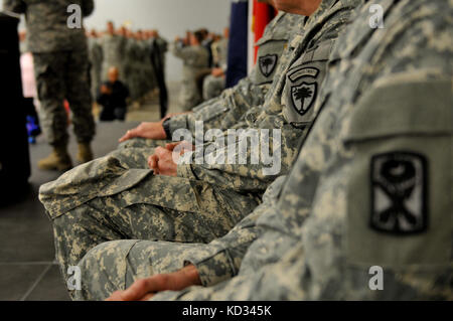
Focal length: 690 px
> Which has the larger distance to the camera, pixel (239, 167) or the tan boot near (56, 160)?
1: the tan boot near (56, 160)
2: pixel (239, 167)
1
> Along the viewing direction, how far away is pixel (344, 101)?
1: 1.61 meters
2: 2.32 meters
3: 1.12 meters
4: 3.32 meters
1
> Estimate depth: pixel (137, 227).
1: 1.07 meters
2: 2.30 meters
2
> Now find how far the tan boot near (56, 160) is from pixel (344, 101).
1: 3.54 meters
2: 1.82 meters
1
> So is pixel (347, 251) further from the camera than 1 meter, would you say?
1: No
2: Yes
2
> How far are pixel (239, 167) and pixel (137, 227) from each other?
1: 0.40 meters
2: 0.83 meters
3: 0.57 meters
1
